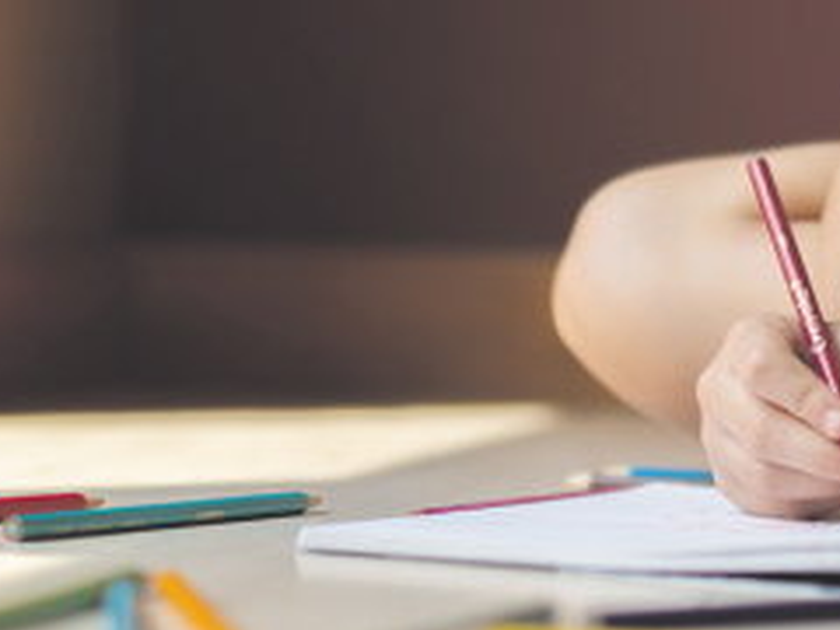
How far away does the spiral notebook at pixel 838,544 sit from the point where this was shot in inches? Round it.
=> 29
depth of the pink pencil at pixel 810,320
Answer in inches. Round it.
=> 33
From where this photo was taken, how far away is the spot at 131,526 in inches? Round it.
=> 34
The green pencil at pixel 152,516 is how far from the camera in inches? Round it.
=> 34
Tell me how far into the scene the spot at 652,558 sits, measured from the camera. Answer in inches. Round it.
=> 30
Tell me the distance from the viewpoint to the spot at 789,435. Answer in inches. Round it.
=> 32
